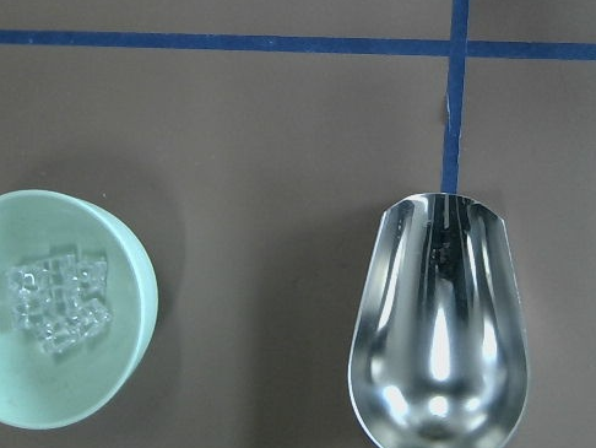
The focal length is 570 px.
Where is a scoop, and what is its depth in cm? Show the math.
Position in the image: (438, 373)
Edge pixels: (356, 328), (524, 328)
Span in the image = 524 − 356 = 168 px
Real span ≈ 9.5 cm
Distance from the camera = focal length × real span ÷ span in the image = 570 × 9.5 ÷ 168 = 32.2 cm
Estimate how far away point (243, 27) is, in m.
0.368
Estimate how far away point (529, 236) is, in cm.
34.3
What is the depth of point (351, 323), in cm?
35.6
